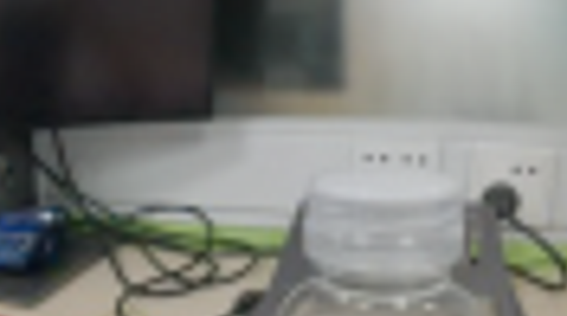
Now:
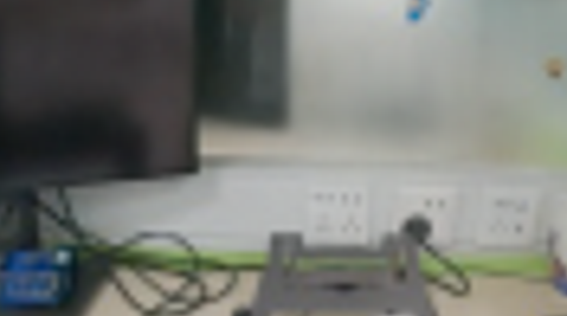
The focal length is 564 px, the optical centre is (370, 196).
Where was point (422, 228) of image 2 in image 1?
[506, 200]
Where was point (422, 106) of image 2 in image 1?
[505, 42]
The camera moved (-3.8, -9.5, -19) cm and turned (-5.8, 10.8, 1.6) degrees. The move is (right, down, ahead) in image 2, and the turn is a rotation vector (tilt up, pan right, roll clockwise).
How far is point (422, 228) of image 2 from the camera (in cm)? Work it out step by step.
Match in image 1: (506, 200)
Lens distortion: small
Without the rotation = (506, 200) rotated by (5.8, -10.8, -1.6) degrees = (397, 141)
Parallax in y = 141 − 228 = -87 px
Pixels from centre = 141 − 196 = -55 px
Depth = (focal length × move down − pixels from centre × move ahead) ÷ parallax = (564 × (-9.5) − (-55) × (-19)) ÷ (-87) = (-5358 − 1045) ÷ (-87) = -6403 ÷ (-87) = 73.6 cm
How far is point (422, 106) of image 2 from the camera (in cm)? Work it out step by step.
Match in image 1: (505, 42)
Lens distortion: too large to triangulate
Estimated depth ≈ 73.2 cm
